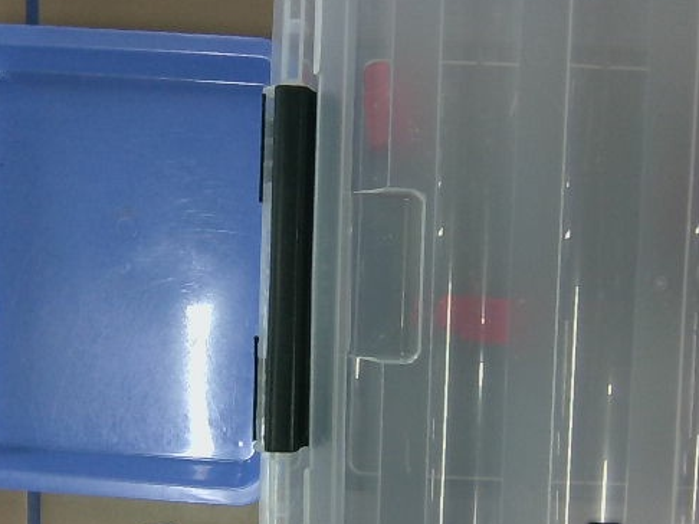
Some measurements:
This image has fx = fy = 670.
the spot at pixel (286, 380) range from camera (cm) = 32.6
the spot at pixel (186, 184) distance to camera (cm) = 49.7
the spot at pixel (92, 500) distance from lens (cm) = 50.0
